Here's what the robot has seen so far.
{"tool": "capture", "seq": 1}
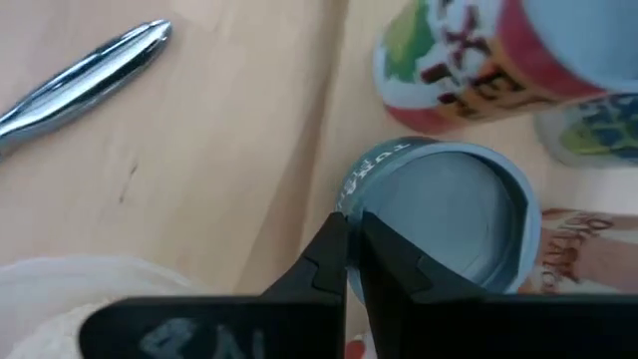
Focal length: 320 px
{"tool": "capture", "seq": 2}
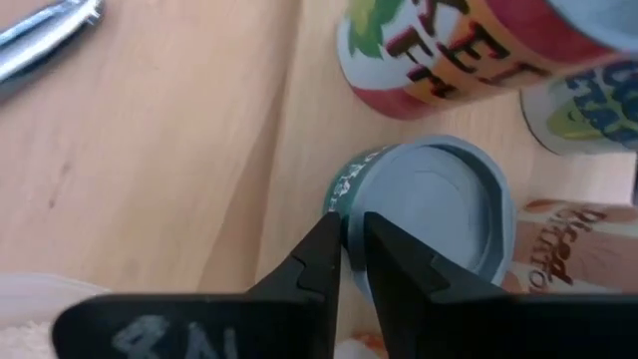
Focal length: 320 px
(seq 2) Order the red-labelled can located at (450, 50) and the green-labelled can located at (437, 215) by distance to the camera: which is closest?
Pretty sure it's the red-labelled can.
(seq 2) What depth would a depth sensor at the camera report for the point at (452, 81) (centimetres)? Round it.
I'd say 9 centimeters.
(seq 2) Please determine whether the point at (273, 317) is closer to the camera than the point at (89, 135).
yes
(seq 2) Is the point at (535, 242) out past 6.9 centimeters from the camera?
yes
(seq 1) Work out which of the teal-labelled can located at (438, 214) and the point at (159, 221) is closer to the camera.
The teal-labelled can located at (438, 214) is in front.
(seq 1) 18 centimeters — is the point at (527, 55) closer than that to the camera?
yes
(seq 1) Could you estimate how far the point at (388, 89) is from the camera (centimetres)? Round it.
14 centimeters, roughly.
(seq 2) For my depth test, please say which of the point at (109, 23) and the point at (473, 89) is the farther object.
I'd go with the point at (109, 23).
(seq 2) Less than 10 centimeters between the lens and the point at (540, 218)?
no
